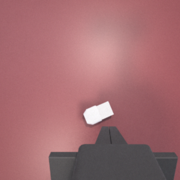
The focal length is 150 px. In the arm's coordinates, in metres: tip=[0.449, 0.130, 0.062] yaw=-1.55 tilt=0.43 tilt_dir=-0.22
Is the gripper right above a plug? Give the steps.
Plug: at (98, 113)
Where the gripper would land: (101, 122)
Error right in the image ≈ -0.006 m
Error up in the image ≈ 0.013 m
Image right, in the arm's axes = (cos(yaw), sin(yaw)) = (cos(-1.55), sin(-1.55)) = (0.021, -1.000)
Image up, in the arm's axes = (-sin(yaw), cos(yaw)) = (1.000, 0.021)
Move = error right × image right + error up × image up = -0.006 × (0.021, -1.000) + 0.013 × (1.000, 0.021) = (0.013, 0.006) m
Target = tip + move = (0.449, 0.130) + (0.013, 0.006) = (0.462, 0.136) m
Distance to move = √(0.013² + 0.006²) = 0.014 m
Lined up (within 0.02 m)? 0.014 < 0.02, so yes
